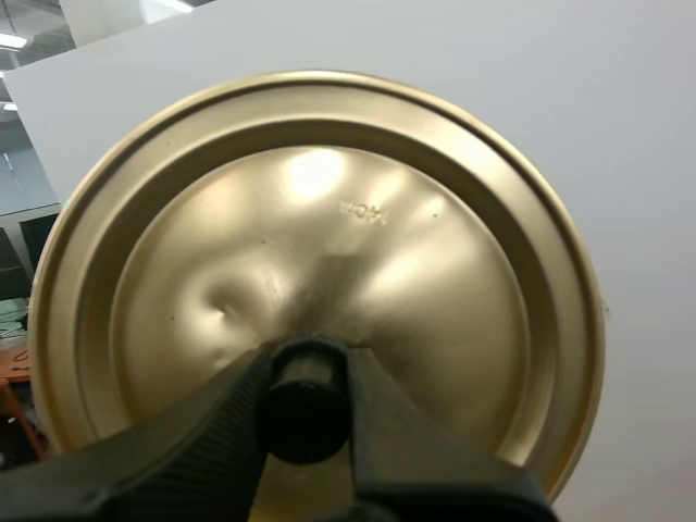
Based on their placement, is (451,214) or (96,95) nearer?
(451,214)

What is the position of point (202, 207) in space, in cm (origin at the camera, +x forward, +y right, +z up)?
(14.6, -5.3, 1.8)

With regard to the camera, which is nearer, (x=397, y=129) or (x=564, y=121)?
(x=397, y=129)

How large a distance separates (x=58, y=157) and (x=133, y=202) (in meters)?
0.532

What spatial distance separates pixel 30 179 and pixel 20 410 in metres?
1.833

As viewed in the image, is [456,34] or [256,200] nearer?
[256,200]

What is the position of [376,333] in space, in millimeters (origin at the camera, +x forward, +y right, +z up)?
(143, 7, -25)

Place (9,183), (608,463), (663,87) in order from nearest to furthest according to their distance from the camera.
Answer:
(663,87) < (608,463) < (9,183)

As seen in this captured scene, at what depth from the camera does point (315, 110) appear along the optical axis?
0.143 m

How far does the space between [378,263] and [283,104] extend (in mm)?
63

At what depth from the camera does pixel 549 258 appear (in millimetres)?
143

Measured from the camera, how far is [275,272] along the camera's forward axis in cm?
14.3

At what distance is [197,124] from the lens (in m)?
0.142

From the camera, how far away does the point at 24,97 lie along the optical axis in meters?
0.545

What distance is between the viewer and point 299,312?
0.142m

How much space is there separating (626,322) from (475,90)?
0.276 meters

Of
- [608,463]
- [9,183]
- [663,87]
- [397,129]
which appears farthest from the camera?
[9,183]

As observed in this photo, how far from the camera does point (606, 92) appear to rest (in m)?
0.390

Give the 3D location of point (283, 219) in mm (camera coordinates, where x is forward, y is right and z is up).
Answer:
(144, -25, 14)

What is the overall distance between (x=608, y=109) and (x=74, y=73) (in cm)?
59.6

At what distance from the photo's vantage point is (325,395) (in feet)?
0.346

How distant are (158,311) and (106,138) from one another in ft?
1.622

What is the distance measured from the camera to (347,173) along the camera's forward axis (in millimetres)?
146
